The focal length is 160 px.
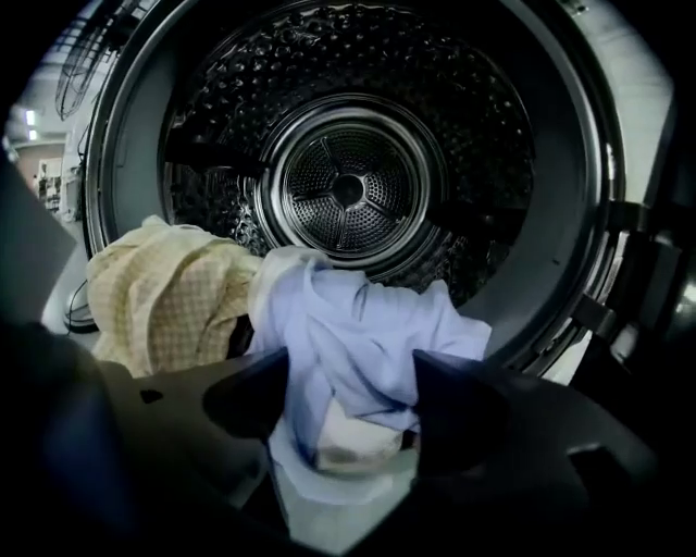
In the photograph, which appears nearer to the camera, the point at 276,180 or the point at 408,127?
the point at 408,127

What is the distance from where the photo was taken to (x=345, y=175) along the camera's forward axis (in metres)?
0.461

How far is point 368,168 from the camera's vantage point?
1.479 ft

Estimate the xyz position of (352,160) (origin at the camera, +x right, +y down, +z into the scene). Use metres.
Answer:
(0.003, -0.338, 0.445)

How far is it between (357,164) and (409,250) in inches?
12.17

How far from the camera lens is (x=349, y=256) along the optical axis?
528 millimetres

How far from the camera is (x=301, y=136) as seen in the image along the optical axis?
15.75 inches

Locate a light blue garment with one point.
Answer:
[359,327]

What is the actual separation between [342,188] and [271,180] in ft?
0.716

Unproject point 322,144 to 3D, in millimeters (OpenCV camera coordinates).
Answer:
(-89, -385, 420)

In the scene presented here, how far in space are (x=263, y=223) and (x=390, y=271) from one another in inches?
16.65

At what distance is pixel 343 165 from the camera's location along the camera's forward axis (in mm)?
452

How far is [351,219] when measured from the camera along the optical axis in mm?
503

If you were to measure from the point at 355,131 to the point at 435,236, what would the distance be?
0.397 metres

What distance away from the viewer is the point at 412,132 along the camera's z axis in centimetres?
36.9

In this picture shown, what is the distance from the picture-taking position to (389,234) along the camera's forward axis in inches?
19.93
